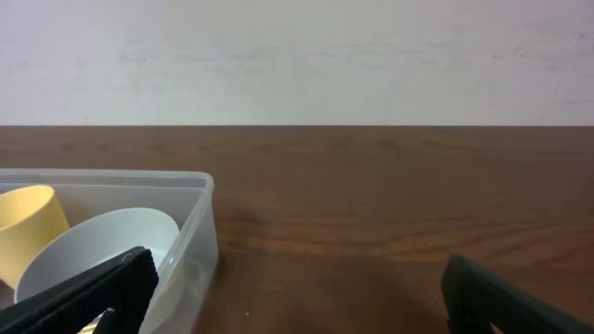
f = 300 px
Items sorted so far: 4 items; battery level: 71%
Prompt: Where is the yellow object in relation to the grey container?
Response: Inside the container

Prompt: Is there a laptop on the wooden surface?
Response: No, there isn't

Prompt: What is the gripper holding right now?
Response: Nothing

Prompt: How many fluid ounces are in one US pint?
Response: There are 16 US fluid ounces in one US pint.

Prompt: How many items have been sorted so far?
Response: 4 items have been sorted so far.

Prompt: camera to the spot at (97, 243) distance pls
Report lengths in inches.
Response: 11.4 in

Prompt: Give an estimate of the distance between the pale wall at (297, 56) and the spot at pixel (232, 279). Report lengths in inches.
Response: 15.3 in

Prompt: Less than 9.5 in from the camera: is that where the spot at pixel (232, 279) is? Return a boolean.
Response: False

